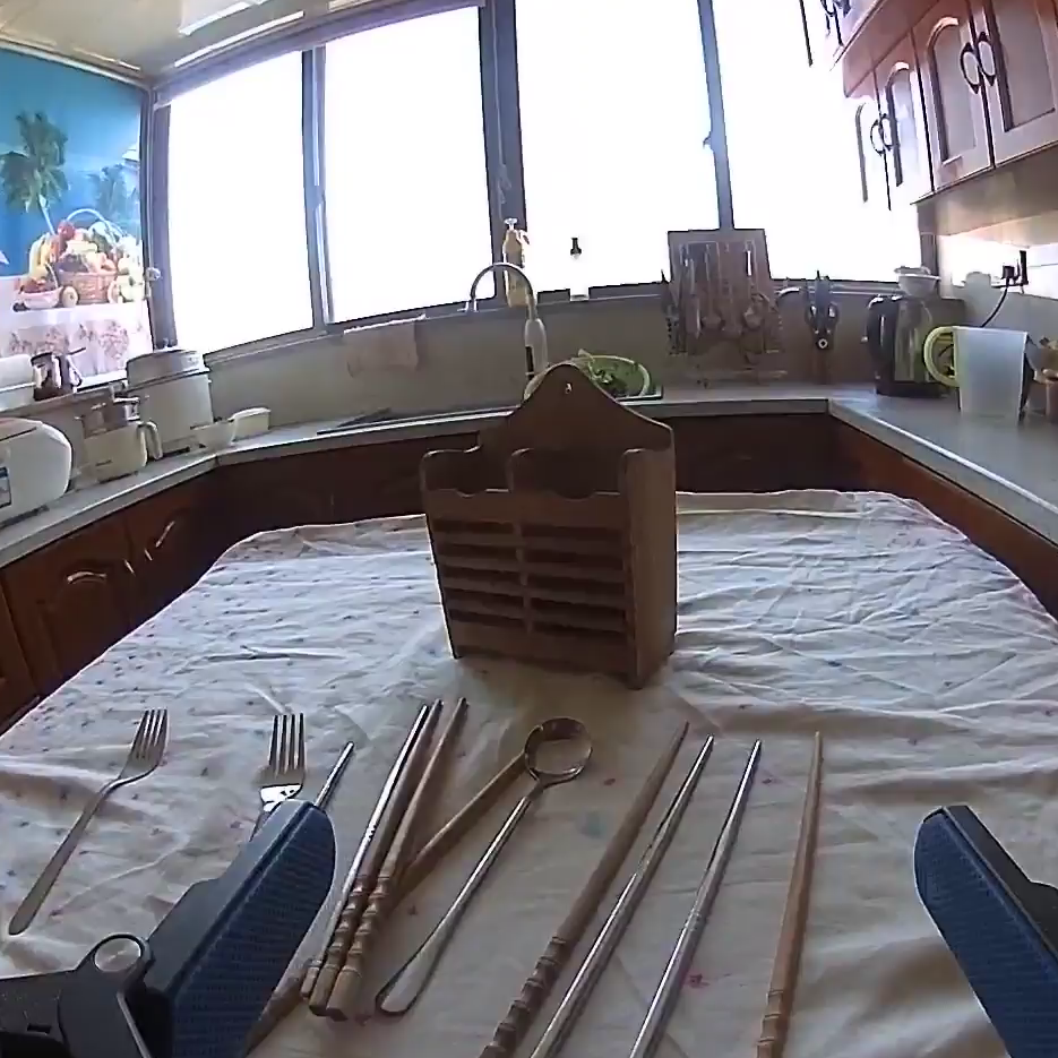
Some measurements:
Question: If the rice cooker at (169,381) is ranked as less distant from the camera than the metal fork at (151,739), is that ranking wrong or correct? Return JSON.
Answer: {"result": "wrong"}

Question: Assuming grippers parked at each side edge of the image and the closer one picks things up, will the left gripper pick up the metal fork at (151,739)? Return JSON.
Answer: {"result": "yes"}

